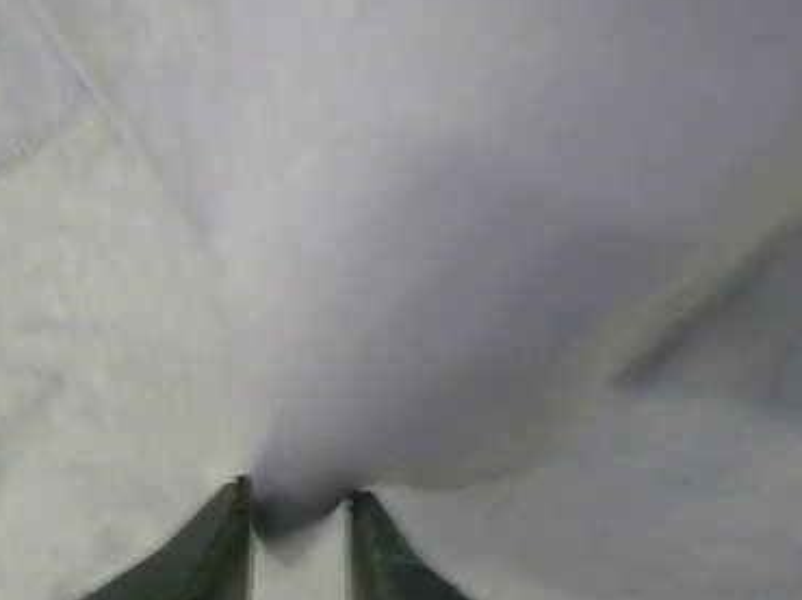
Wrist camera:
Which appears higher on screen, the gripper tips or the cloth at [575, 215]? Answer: The cloth at [575, 215]
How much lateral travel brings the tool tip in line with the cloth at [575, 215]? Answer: Right by 5.1 centimetres
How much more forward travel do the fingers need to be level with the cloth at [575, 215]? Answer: Around 4.7 centimetres
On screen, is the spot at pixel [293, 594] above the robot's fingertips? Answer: No
